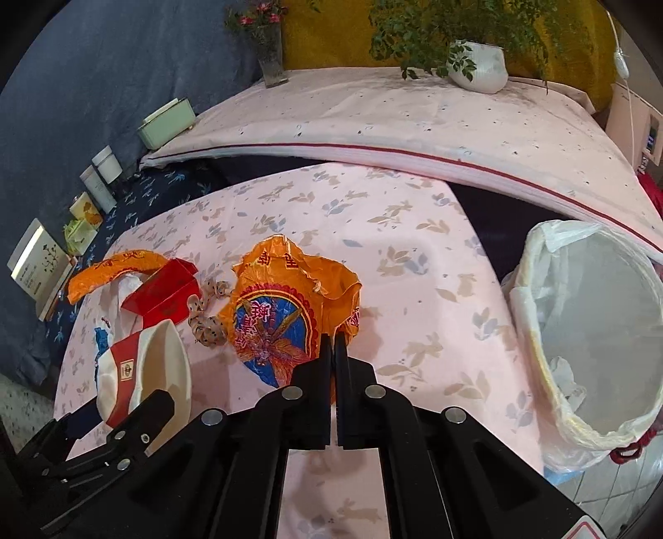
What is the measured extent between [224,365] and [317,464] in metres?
0.11

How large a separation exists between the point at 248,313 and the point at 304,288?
0.04m

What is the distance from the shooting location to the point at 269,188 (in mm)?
345

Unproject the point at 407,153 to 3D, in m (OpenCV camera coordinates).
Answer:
(0.094, -0.158, 0.289)

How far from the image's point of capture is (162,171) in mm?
666

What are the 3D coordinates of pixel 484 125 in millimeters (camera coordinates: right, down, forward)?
(243, -246, 305)

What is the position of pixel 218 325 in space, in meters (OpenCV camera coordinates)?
(-0.103, 0.042, 0.211)

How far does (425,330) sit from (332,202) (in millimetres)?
186

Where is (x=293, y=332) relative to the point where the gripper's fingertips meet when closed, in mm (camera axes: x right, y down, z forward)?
(-23, -6, 13)

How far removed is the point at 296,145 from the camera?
0.36 metres

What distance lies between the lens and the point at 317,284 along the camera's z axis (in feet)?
0.47

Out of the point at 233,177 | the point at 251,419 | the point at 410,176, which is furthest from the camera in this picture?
the point at 233,177

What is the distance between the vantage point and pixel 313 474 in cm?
13.9

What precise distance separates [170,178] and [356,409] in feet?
2.53

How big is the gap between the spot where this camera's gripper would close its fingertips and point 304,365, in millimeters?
33

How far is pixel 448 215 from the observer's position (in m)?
0.25

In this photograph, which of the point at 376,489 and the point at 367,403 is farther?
the point at 376,489

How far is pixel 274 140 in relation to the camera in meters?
0.38

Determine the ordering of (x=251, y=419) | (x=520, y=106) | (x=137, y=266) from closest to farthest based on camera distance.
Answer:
(x=251, y=419)
(x=137, y=266)
(x=520, y=106)

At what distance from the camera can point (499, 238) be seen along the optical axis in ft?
0.97

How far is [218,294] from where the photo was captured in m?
0.24

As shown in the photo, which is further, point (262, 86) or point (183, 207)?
point (262, 86)

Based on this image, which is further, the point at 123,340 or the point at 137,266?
the point at 137,266

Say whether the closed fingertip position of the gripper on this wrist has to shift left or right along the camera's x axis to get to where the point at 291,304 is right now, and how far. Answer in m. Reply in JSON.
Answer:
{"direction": "left", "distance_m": 0.025}

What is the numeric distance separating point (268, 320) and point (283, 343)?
0.02 metres

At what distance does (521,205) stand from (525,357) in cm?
20.6

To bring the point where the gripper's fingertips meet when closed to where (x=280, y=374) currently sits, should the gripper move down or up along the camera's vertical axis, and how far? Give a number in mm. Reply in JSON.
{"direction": "down", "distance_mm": 23}
